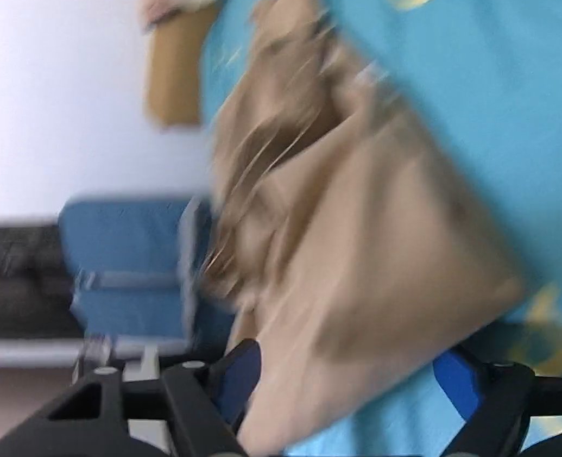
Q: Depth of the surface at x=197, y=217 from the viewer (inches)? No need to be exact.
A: 51 in.
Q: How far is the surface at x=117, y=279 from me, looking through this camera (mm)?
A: 1579 mm.
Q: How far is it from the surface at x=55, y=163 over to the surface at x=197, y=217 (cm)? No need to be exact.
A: 57 cm.
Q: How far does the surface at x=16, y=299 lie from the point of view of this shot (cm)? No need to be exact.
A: 169 cm.
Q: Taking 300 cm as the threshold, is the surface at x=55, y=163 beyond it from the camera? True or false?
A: False.
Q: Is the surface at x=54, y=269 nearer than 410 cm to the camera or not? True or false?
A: True.
